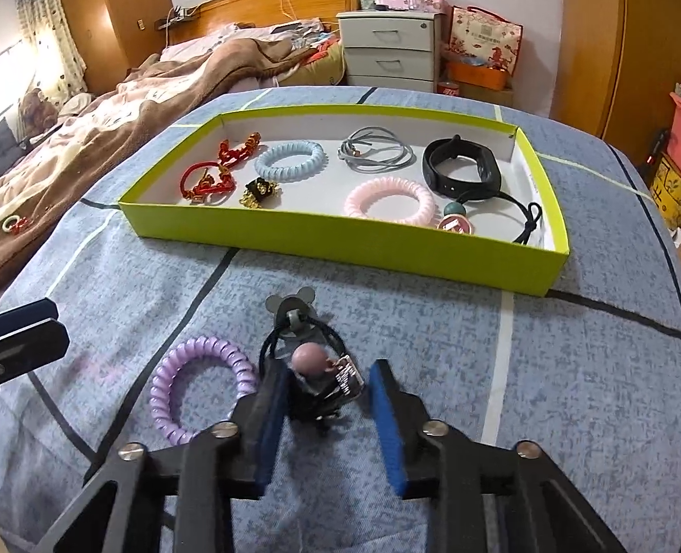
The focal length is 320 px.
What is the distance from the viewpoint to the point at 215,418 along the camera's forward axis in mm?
118

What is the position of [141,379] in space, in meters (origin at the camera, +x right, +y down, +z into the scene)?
(-0.099, 0.051, 0.128)

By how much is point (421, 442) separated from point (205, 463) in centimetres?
5.5

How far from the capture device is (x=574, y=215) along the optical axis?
0.593 ft

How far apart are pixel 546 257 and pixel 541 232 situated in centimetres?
4.2

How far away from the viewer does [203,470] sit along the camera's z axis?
5.7 centimetres

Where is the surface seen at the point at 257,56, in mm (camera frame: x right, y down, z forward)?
(-278, -778, 885)

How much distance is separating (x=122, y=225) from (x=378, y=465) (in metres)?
0.253

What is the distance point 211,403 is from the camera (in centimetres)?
12.2

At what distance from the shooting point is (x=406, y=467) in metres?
0.066

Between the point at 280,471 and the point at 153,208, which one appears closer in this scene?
the point at 280,471

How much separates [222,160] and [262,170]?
0.048 m

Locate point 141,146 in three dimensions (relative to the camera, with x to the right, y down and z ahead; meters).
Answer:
(-0.415, -0.281, 0.529)

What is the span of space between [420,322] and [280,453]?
83 mm

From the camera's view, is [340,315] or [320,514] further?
[340,315]

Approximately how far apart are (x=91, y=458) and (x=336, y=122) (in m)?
0.294

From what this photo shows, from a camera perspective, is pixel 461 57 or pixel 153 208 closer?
pixel 153 208

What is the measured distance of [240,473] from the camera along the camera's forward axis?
0.062 meters

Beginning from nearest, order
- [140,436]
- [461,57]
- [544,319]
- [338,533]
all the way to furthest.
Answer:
[338,533]
[140,436]
[544,319]
[461,57]

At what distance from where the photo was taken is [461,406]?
113 mm

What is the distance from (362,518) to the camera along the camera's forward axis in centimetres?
8.8

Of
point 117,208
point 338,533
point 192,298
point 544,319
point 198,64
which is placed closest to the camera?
point 338,533

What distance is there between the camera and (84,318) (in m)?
0.160
